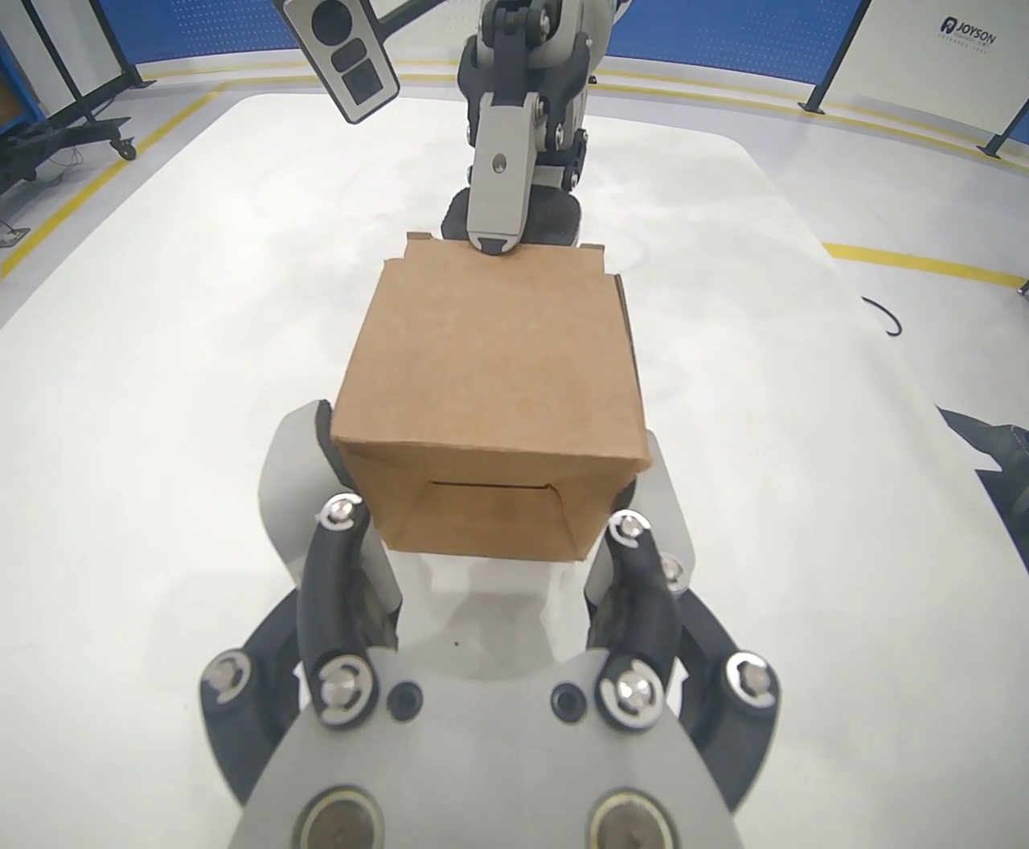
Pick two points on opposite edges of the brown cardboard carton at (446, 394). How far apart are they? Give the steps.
Actual size ~ 7.8 cm
Edge pixels: (341, 387), (641, 409)
Size in the image = sqrt((641 - 341)**2 + (409 - 387)**2) = 301 px
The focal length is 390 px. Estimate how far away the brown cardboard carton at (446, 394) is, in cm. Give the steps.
Depth = focal length * actual size / size in the image = 390 * 7.8 / 301 = 10.1 cm
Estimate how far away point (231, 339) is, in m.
0.217
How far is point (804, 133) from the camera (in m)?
2.004
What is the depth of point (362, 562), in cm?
8.1
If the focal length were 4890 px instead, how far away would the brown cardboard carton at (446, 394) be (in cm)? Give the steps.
Depth = focal length * actual size / size in the image = 4890 * 7.8 / 301 = 126.7 cm
